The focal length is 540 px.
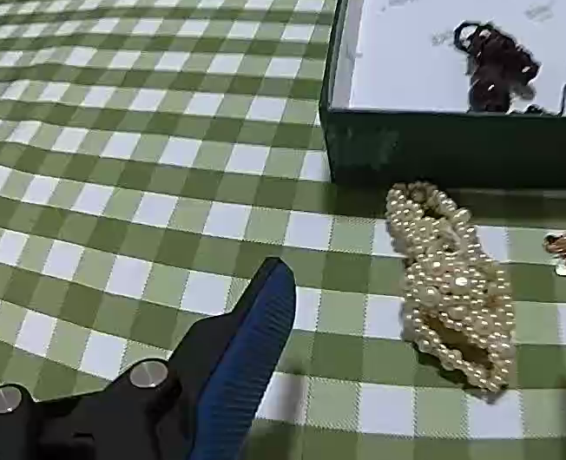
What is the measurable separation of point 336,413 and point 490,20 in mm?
204

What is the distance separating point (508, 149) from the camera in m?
0.158

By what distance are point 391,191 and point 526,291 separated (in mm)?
54

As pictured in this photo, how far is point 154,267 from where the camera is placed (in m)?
0.178

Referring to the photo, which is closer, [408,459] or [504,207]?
[408,459]

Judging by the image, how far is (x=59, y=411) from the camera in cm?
8.5

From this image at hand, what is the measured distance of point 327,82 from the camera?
167 millimetres

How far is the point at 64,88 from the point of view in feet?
0.815

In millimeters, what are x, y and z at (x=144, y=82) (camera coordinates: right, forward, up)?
(-68, 242, 66)

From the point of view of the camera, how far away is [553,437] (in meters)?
0.123

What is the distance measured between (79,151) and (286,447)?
148 mm

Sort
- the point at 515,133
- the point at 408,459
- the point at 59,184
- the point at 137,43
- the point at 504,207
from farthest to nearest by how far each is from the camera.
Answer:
the point at 137,43 → the point at 59,184 → the point at 504,207 → the point at 515,133 → the point at 408,459

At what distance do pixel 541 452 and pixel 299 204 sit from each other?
0.363 ft

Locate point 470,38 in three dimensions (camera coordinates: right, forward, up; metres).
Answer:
(0.081, 0.216, 0.085)

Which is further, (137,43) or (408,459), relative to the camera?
(137,43)

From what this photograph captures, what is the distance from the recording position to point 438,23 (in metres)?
0.240

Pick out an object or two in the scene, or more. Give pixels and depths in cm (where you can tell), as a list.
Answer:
- green checked cloth (56, 111): 23.7 cm
- black bead bracelet (495, 68)

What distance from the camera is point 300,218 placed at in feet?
0.597
